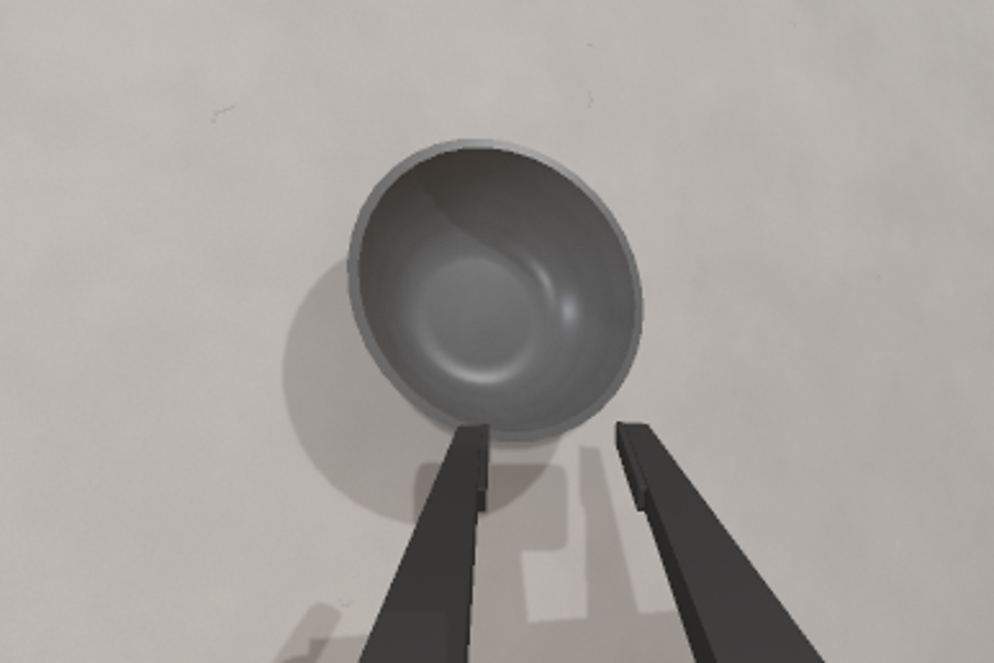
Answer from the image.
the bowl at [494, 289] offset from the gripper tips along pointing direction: 77 mm
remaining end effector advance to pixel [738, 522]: 65 mm
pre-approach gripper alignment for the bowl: left by 14 mm and up by 14 mm
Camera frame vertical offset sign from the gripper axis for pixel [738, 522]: down
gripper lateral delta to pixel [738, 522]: right by 76 mm
